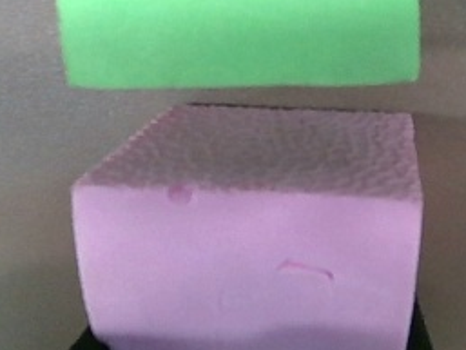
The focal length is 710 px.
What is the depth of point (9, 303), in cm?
21.1
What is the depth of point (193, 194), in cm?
10.9
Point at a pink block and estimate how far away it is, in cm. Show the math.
Pixel: (249, 234)
Opposite edges: (85, 300), (411, 313)
Apparent span = sqrt((411 - 85)^2 + (313 - 300)^2) = 326 px
Physical span ≈ 5.4 cm
Depth = focal length * physical span / apparent span = 710 * 5.4 / 326 = 11.8 cm
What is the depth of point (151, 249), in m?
0.11
